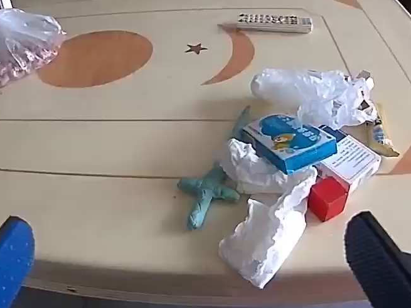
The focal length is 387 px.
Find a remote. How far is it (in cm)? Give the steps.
Location: (274, 22)
Endpoints: (235, 21), (312, 24)
Apparent size = sqrt((312 - 235)^2 + (24 - 21)^2) = 77 px
Actual size: about 14.3 cm
Depth = focal length * actual size / apparent size = 387 * 14.3 / 77 = 71.9 cm
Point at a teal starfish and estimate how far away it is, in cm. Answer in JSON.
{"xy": [208, 195], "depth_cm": 39.3}
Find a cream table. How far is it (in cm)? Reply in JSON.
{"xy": [98, 161], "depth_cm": 46.1}
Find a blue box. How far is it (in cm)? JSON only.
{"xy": [290, 142], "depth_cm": 39.1}
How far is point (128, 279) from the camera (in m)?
0.35
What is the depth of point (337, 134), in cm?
43.6
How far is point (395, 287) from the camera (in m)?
0.08
